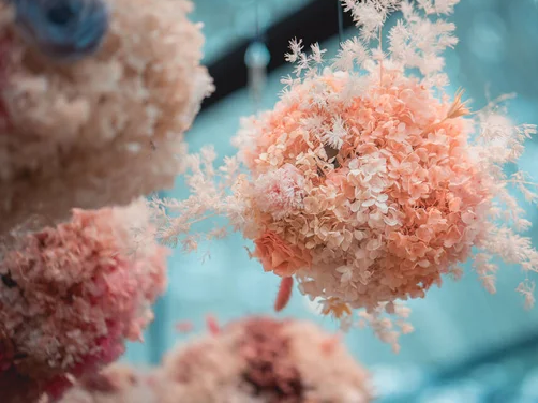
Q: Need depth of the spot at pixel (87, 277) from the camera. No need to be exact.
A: It's roughly 1.28 m from the lens.
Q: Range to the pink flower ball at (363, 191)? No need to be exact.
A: That's 1.19 m.
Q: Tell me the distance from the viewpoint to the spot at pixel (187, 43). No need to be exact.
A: 1.11 m from the camera.
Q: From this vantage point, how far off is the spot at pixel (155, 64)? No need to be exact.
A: Roughly 1.09 m from the viewpoint.
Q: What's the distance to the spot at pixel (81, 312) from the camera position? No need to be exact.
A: Estimated at 1.28 m.
